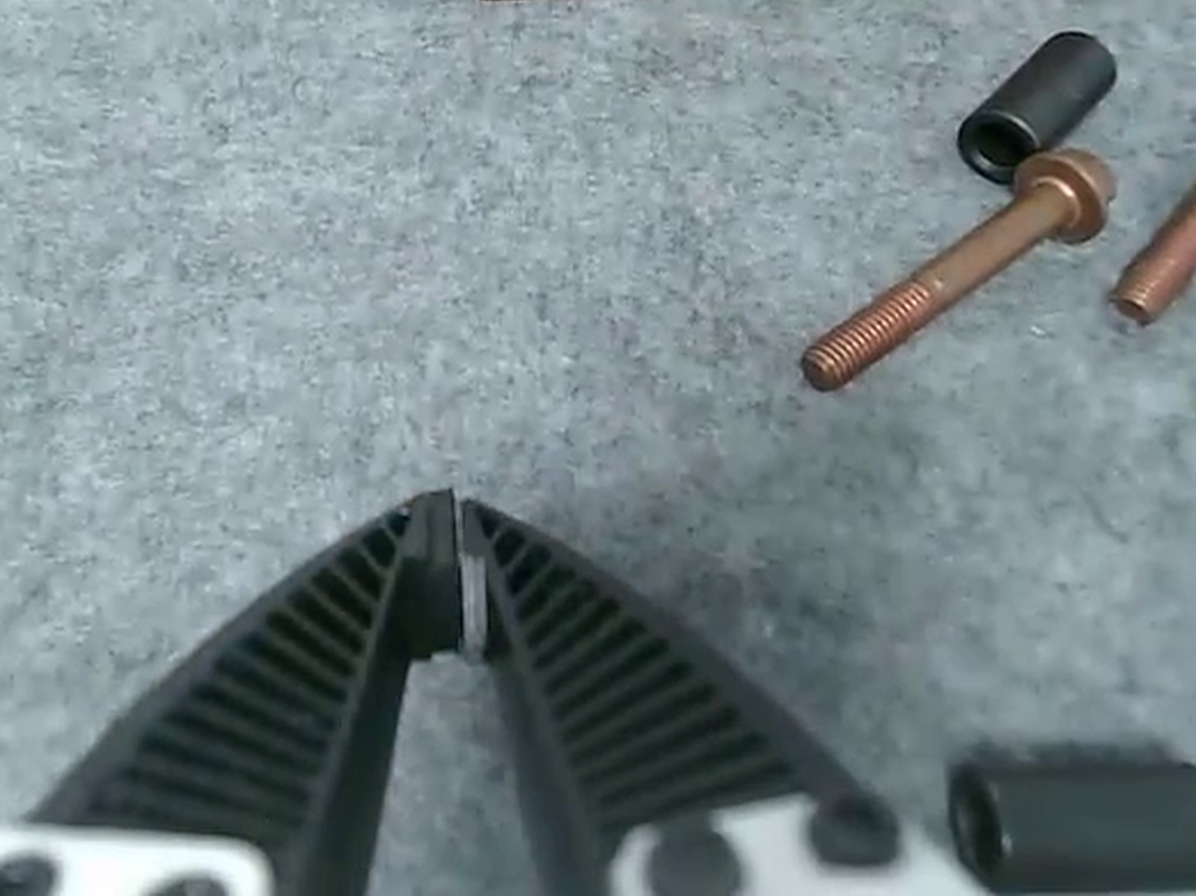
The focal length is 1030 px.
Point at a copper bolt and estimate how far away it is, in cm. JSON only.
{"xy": [1064, 186], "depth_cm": 20.8}
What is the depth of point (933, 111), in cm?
23.7
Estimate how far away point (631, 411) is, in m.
0.20
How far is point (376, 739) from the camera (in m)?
0.10
